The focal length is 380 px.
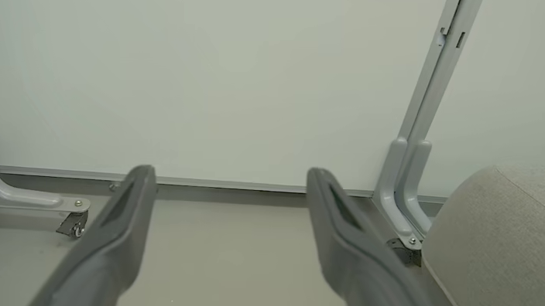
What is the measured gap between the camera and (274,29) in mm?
795

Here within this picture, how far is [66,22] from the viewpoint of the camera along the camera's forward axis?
2.287 feet

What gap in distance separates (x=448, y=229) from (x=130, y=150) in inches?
26.20

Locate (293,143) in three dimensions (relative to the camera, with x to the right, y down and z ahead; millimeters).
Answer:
(48, -23, 928)

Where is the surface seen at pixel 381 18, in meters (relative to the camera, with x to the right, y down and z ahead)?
(0.225, -0.282, 0.833)

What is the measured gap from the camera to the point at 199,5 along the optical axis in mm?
740

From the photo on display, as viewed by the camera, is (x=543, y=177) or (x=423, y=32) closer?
(x=543, y=177)

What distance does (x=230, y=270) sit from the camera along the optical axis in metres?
0.786

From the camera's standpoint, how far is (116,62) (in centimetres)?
75.4

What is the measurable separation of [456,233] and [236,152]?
475 mm

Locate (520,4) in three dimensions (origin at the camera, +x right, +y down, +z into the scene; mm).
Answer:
(528, -319, 878)

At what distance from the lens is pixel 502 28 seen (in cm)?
89.6

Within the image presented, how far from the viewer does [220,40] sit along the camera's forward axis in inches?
30.68

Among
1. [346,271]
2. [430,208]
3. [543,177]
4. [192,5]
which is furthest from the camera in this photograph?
[430,208]

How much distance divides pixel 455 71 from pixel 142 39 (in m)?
0.699

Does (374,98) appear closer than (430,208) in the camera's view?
Yes

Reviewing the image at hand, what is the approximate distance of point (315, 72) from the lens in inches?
33.74

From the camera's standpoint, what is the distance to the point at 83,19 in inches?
27.62

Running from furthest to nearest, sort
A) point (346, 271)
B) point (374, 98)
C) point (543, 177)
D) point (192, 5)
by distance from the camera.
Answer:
point (374, 98), point (192, 5), point (543, 177), point (346, 271)

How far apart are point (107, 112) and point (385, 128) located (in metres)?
0.649

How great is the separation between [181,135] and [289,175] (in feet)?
0.948

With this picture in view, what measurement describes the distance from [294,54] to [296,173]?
0.297 meters

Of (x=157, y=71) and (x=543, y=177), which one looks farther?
(x=157, y=71)
